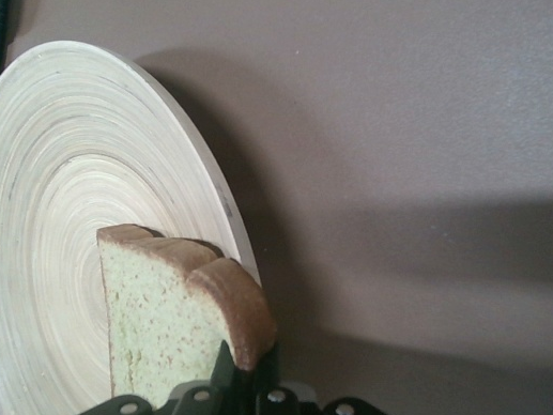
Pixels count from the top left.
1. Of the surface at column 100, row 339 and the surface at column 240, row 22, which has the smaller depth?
surface at column 240, row 22
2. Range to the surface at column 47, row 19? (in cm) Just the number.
30.1
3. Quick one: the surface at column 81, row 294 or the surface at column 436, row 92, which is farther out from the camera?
surface at column 81, row 294
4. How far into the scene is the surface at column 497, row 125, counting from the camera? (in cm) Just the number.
14.1
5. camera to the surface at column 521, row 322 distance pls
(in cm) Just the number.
14.1
